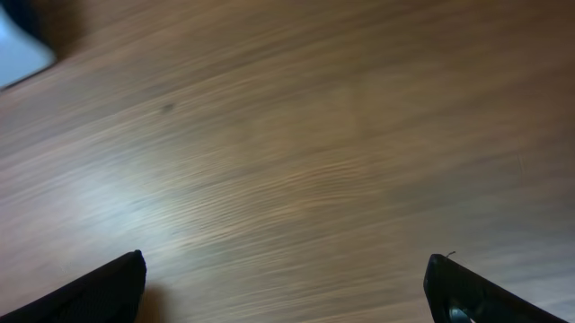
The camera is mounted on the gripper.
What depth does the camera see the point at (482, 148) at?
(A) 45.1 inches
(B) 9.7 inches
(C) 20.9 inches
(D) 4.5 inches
(B)
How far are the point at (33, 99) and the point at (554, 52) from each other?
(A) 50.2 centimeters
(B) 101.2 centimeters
(A)
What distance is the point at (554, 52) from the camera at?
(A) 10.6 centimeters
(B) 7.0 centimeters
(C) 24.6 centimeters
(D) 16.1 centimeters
(C)
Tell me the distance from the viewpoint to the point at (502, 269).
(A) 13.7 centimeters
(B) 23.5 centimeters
(B)
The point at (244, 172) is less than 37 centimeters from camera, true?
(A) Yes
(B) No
(A)
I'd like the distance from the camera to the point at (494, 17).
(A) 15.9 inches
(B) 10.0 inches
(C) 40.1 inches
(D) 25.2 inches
(B)
